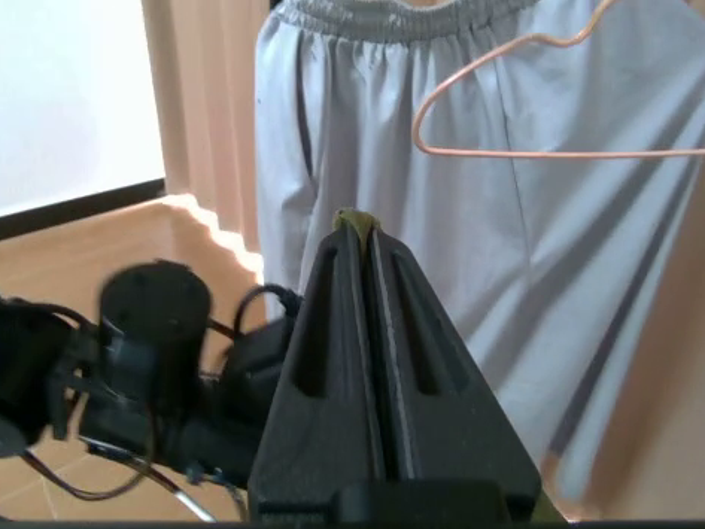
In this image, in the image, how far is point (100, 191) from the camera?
1.848 m

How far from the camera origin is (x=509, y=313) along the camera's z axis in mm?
619

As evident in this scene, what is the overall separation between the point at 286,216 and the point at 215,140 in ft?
2.641

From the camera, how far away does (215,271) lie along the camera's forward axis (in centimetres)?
148.1

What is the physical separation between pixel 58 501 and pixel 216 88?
3.069 ft

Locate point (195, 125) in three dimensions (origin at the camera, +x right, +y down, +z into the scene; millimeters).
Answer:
(-412, -366, 1247)

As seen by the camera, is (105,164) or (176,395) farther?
(105,164)

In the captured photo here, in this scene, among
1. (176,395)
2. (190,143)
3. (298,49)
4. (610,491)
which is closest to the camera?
(176,395)

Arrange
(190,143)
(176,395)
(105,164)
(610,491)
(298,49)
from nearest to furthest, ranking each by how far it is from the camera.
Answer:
(176,395) < (298,49) < (610,491) < (190,143) < (105,164)

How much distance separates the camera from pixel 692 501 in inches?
29.23

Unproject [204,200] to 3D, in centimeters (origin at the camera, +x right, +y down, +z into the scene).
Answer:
(-43.5, -18.9, 140.5)

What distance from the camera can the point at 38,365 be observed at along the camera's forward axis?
325 millimetres

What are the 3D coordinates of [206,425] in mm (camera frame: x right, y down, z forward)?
(-97, 107, 315)

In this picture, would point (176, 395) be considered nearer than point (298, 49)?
Yes

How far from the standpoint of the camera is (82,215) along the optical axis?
1.721 metres

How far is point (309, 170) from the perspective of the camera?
491mm

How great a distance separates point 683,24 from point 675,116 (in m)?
0.080

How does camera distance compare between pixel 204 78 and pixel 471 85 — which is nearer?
pixel 471 85

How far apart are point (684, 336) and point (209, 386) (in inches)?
25.18

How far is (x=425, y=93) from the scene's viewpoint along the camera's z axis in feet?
1.483

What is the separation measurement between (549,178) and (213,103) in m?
0.884

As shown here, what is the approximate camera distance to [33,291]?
1.408 m

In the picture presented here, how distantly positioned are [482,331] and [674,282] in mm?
256
